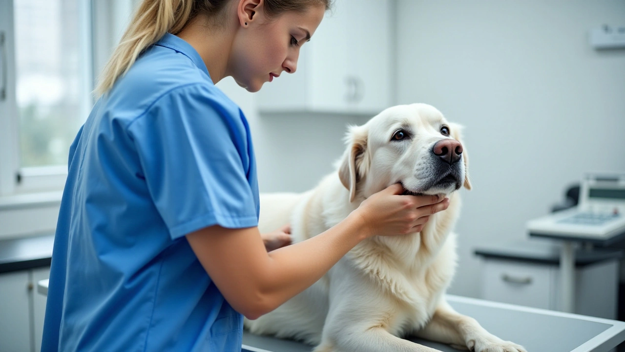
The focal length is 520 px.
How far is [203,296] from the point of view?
0.93 metres

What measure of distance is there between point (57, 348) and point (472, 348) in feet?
3.10

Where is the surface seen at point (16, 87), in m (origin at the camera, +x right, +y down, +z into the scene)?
(-1.55, -0.47, 2.71)

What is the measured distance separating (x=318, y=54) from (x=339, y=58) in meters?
0.25

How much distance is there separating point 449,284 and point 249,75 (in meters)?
0.79

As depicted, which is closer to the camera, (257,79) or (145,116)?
(145,116)

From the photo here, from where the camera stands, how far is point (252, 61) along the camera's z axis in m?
1.02

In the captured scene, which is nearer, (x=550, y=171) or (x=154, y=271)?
(x=154, y=271)

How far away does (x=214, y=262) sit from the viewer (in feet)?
2.67

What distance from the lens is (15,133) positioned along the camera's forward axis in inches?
107

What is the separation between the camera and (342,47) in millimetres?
3619

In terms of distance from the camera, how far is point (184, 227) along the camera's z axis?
79 centimetres

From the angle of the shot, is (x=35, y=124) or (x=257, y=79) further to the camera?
(x=35, y=124)

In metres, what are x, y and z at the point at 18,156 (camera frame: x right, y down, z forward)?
(-1.56, -0.10, 2.74)

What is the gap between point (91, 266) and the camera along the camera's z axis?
0.91 metres

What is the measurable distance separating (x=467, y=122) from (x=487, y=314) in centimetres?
288

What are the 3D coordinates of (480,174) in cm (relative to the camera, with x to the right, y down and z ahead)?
(134, -1, 411)

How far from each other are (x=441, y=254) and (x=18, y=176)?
2.34 metres

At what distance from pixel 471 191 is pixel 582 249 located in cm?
123

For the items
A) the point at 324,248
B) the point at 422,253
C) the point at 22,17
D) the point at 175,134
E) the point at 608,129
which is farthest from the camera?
the point at 608,129

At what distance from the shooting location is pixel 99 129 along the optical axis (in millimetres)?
867

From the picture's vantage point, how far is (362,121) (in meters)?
4.50

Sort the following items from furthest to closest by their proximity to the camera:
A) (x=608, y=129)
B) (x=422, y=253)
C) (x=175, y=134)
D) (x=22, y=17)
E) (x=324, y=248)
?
(x=608, y=129)
(x=22, y=17)
(x=422, y=253)
(x=324, y=248)
(x=175, y=134)
